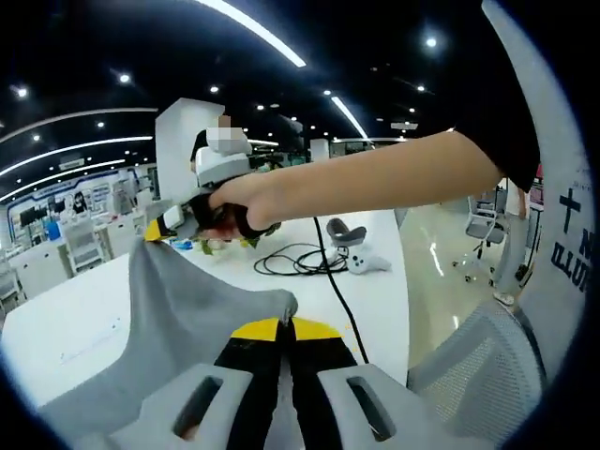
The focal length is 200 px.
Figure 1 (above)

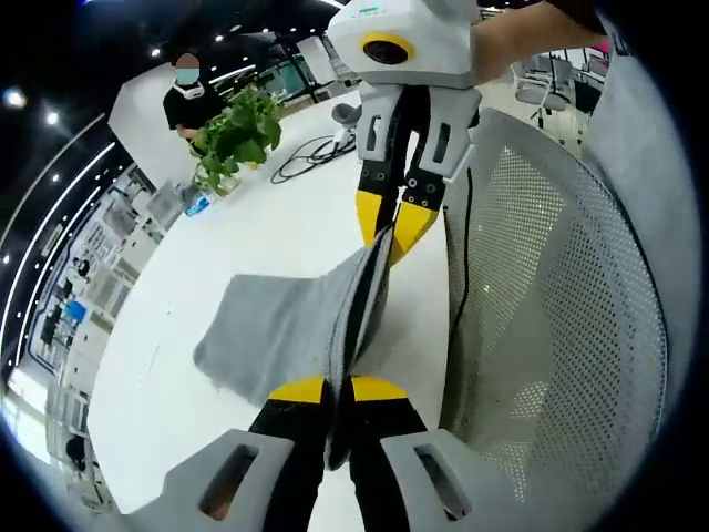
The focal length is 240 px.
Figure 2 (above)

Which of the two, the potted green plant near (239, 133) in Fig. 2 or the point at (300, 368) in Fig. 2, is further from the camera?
The potted green plant near (239, 133) in Fig. 2
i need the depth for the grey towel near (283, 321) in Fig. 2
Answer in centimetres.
30.6 cm
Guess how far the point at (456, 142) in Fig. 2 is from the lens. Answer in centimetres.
11.5 cm
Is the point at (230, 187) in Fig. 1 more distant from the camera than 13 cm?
Yes
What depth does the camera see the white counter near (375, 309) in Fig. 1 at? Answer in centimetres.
39.0 cm
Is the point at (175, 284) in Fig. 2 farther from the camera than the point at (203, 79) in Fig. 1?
No
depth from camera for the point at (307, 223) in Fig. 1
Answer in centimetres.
111.5 cm
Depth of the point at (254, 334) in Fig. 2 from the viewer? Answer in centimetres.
31.1 cm
